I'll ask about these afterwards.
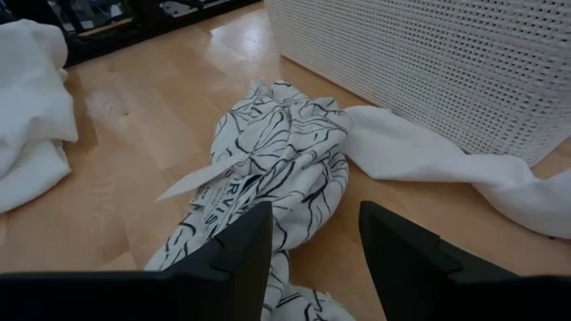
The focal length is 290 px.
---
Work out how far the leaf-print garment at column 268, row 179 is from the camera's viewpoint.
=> 17.0 centimeters.
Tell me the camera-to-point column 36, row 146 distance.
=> Close to 27.7 centimeters.
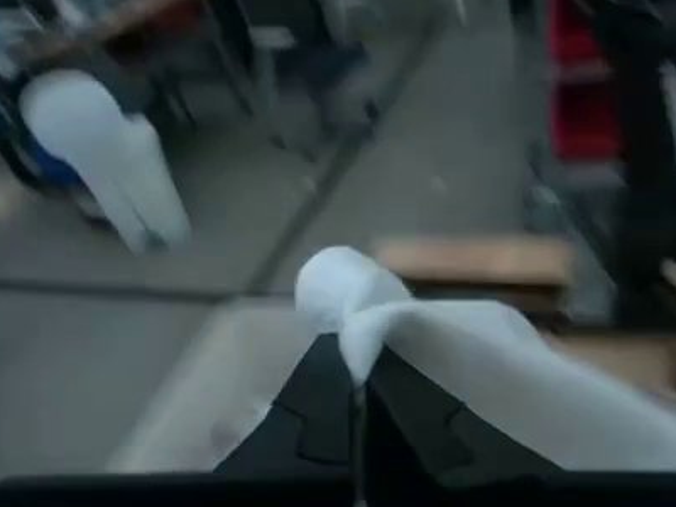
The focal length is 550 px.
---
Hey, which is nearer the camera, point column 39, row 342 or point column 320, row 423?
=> It looks like point column 320, row 423 is nearer.
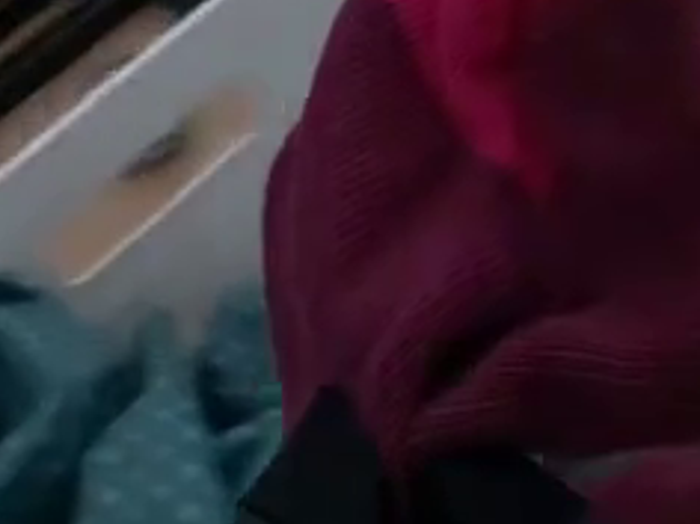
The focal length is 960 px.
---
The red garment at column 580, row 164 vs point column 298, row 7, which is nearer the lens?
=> The red garment at column 580, row 164 sits closer.
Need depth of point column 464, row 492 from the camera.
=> Estimated at 7.9 centimeters.
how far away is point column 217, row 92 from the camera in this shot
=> Somewhere near 32.5 centimeters.
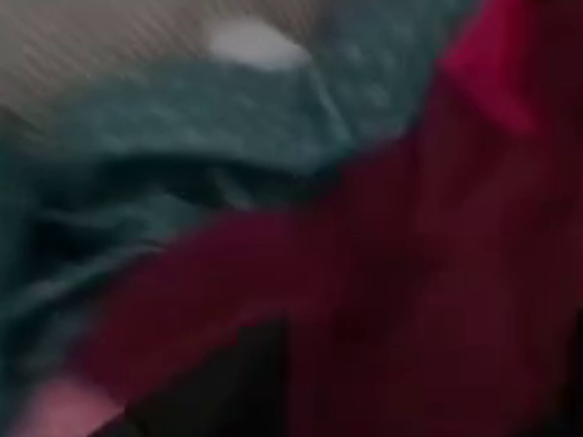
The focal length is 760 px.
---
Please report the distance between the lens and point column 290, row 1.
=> It's 30.1 centimeters away.
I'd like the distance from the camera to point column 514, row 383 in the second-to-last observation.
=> 9.0 centimeters.
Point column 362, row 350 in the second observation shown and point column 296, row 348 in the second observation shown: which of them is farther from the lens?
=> The more distant is point column 296, row 348 in the second observation shown.
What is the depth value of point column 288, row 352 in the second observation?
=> 52.2 centimeters or so.
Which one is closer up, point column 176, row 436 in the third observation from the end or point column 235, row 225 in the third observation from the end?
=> The nearer one is point column 176, row 436 in the third observation from the end.
